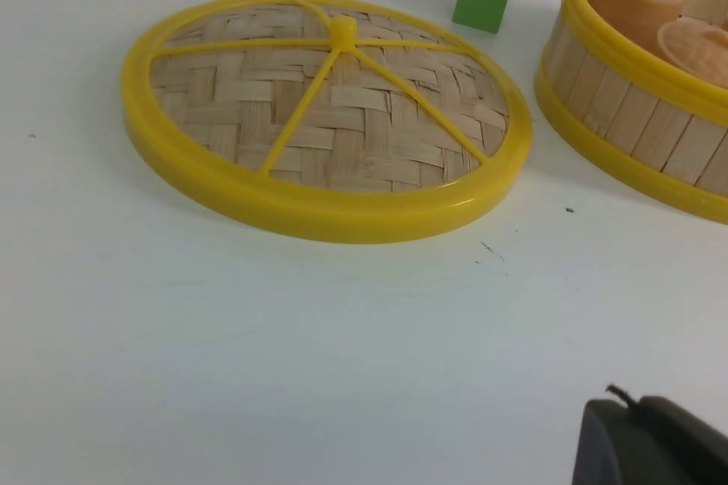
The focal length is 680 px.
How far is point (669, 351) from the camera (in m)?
0.290
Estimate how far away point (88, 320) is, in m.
0.254
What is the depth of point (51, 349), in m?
0.243
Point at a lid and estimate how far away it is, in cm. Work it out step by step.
Position in the image: (337, 100)
Edge pixels: (147, 121), (530, 121)
Size in the image = 530 − 147 = 383 px
Real size ≈ 20.3 cm
Distance from the camera = focal length × real size ÷ size in the image = 680 × 20.3 ÷ 383 = 36.0 cm
